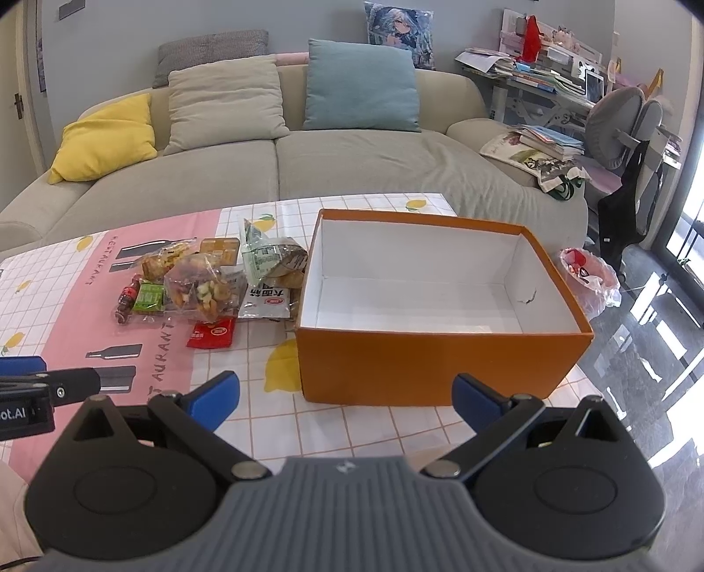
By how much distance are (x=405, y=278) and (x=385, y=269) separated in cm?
3.4

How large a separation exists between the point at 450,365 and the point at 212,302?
271 mm

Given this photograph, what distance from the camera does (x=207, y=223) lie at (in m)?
0.609

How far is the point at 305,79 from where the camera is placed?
108.2 cm

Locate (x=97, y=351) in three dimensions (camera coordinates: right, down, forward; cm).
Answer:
(-35.1, 7.6, 35.9)

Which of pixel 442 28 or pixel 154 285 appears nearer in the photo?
pixel 154 285

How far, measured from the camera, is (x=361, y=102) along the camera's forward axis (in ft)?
3.492

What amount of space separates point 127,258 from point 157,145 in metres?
0.752

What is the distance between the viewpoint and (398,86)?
3.500ft

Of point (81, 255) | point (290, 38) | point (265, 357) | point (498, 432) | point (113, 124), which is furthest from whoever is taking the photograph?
point (290, 38)

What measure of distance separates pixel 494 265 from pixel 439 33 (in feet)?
4.696

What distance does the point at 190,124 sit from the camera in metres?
0.922

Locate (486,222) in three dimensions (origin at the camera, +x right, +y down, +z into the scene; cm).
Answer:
(18.7, -10.0, 41.2)

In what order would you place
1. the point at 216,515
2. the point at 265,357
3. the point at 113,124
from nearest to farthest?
the point at 216,515
the point at 265,357
the point at 113,124

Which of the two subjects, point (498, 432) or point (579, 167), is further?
point (579, 167)

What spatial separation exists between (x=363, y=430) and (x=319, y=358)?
0.309 feet

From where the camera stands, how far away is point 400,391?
313 mm

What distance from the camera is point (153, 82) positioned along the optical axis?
3.278ft

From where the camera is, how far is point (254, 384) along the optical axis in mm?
347

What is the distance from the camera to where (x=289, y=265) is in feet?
1.331

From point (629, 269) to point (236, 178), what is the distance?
6.078ft

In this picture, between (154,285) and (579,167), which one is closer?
(154,285)

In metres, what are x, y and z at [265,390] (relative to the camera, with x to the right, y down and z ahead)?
(-0.089, 0.102, 0.343)
